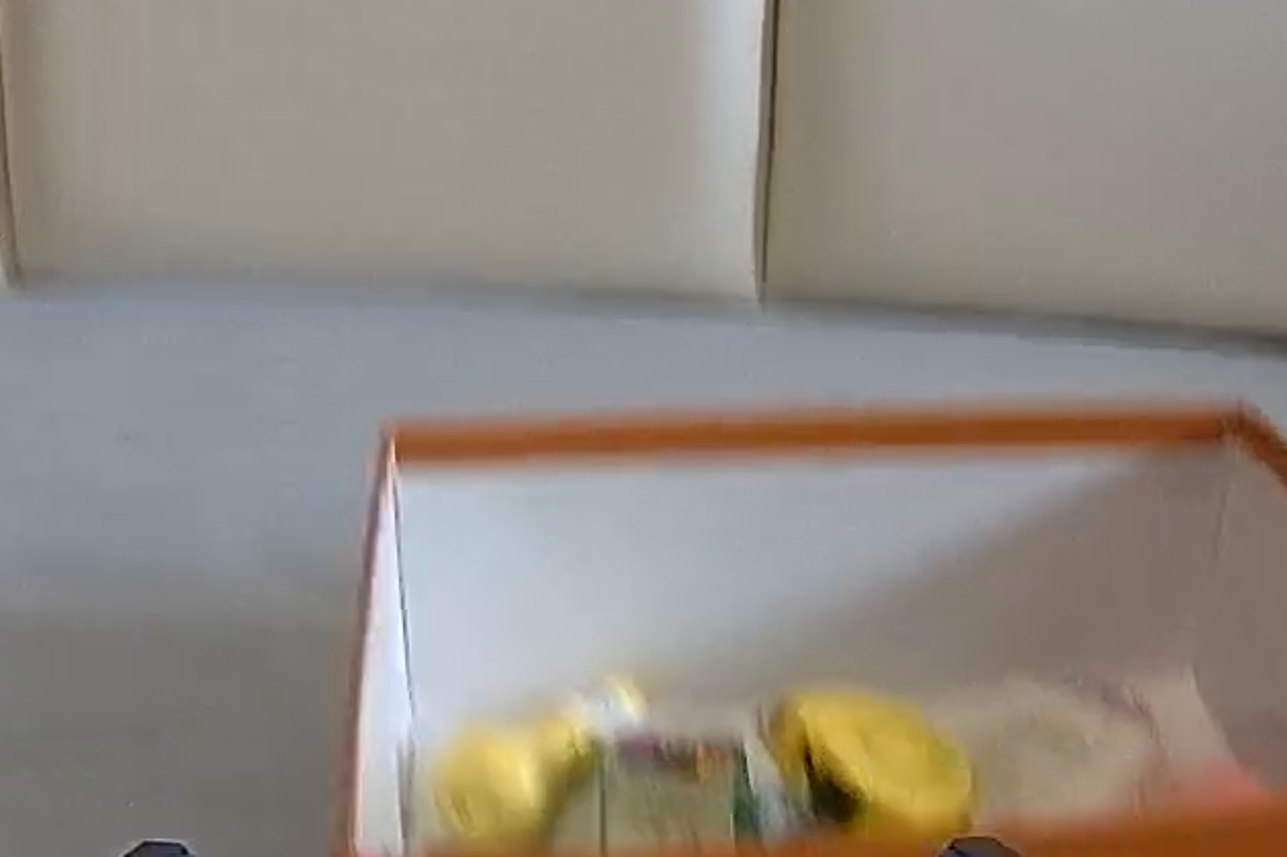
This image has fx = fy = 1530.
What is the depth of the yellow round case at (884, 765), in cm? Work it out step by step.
Actual size ≈ 5.7 cm
Opposite edges: (777, 761), (973, 769)
Size in pixels = sqrt((973 - 777)^2 + (769 - 761)^2) = 196 px
Distance from the camera = focal length * actual size / size in pixels = 1530 * 5.7 / 196 = 44.5 cm
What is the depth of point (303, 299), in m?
0.912
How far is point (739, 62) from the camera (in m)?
0.832
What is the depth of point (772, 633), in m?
0.521
